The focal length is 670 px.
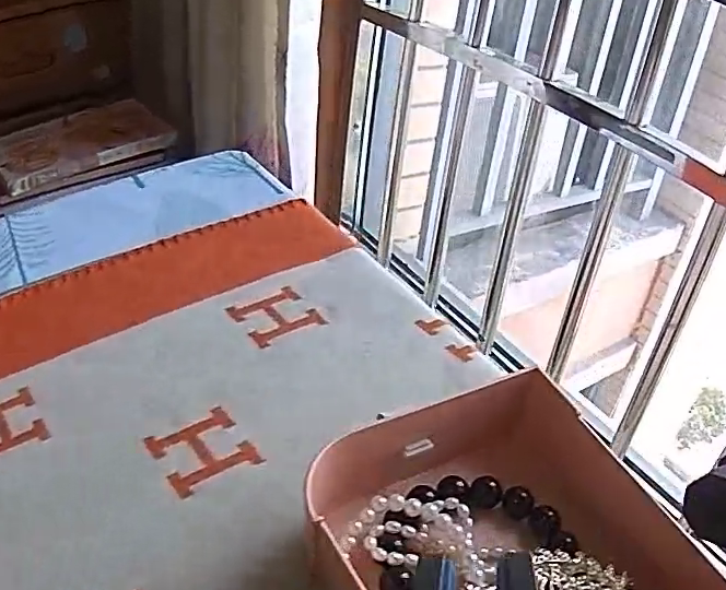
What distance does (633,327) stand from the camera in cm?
71.6

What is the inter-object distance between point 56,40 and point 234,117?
0.457 meters

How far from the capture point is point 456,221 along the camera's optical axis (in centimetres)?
90.8

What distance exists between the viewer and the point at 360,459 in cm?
27.8

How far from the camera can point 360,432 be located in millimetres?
273

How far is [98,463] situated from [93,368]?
0.233 ft

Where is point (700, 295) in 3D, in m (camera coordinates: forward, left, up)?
(0.579, -0.316, 0.006)

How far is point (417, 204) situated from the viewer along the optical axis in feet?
3.383

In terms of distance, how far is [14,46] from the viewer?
0.917m

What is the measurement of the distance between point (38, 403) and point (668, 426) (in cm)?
61.2

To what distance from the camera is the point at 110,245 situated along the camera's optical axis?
1.528 ft

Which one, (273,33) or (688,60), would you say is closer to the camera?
(688,60)

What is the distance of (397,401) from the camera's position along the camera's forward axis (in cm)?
35.5

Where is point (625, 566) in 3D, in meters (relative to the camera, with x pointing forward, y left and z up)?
(0.263, -0.115, -0.120)

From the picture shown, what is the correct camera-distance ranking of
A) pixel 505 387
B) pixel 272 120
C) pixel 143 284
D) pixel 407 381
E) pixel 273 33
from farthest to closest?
pixel 272 120 > pixel 273 33 > pixel 143 284 > pixel 407 381 > pixel 505 387

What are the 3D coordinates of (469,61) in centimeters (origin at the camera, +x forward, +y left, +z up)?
(75.0, -11.6, 27.7)

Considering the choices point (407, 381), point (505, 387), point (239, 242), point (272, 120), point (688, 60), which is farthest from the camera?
point (272, 120)

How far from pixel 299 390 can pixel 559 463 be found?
0.468ft

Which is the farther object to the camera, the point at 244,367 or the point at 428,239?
the point at 428,239

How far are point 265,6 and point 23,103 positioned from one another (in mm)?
550

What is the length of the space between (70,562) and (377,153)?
0.840m

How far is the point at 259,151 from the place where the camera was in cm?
76.3

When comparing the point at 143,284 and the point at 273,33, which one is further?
the point at 273,33
